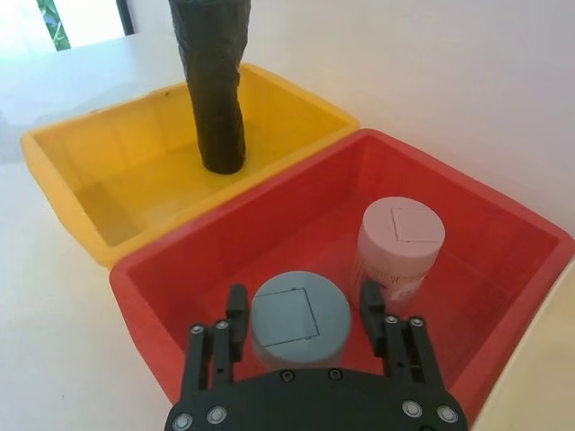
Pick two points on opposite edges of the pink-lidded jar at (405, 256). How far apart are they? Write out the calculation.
Physical size ≈ 4.6 cm
Endpoints: (357, 248), (434, 261)
Apparent size = sqrt((434 - 357)^2 + (261 - 248)^2) = 78 px
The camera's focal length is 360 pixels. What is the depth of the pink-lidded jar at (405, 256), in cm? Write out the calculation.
Depth = focal length * physical size / apparent size = 360 * 4.6 / 78 = 21.2 cm
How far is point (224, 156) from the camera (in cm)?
35.2
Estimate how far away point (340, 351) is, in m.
0.164
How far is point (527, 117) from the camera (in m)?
0.282
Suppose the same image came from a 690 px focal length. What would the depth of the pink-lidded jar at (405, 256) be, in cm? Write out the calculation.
Depth = focal length * physical size / apparent size = 690 * 4.6 / 78 = 40.7 cm
